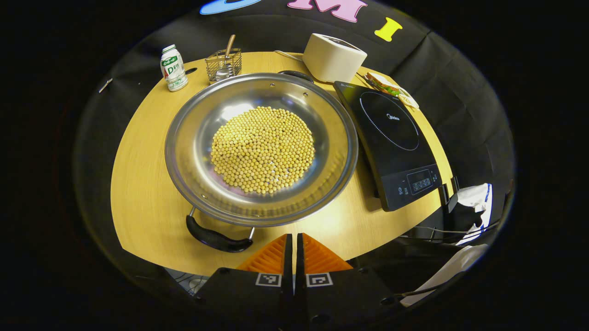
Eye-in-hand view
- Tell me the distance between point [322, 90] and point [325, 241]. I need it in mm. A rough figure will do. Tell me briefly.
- Estimated: 297 mm.
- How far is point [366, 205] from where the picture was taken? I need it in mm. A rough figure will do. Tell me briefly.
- I'd estimate 247 mm.
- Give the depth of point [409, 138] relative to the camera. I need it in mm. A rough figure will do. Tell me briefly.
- 271 mm from the camera.
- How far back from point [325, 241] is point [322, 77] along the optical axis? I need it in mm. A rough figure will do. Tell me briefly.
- I'd say 129 mm.
